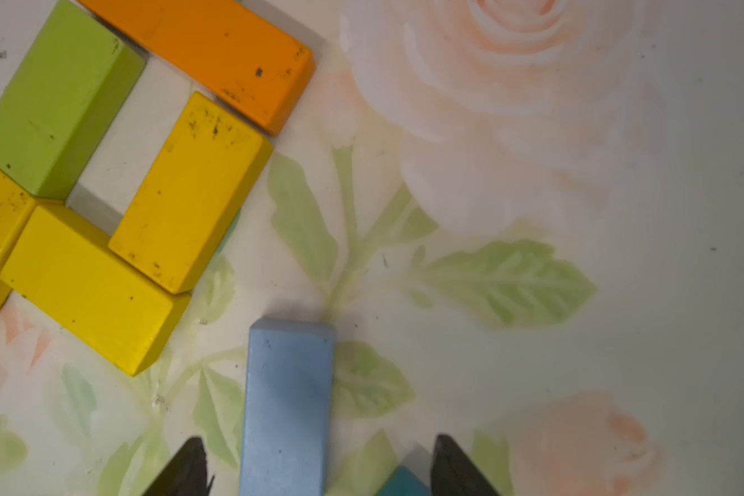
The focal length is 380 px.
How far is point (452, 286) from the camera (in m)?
0.136
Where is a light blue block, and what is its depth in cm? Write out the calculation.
Location: (292, 349)
Edges: (244, 419), (328, 425)
Span in the image = √((328 − 244)² + (425 − 419)²) = 84 px
Physical span ≈ 2.9 cm
Distance = focal length × physical span / span in the image = 380 × 2.9 / 84 = 13.1 cm
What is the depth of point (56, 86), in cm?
13.6
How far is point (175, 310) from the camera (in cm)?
13.6
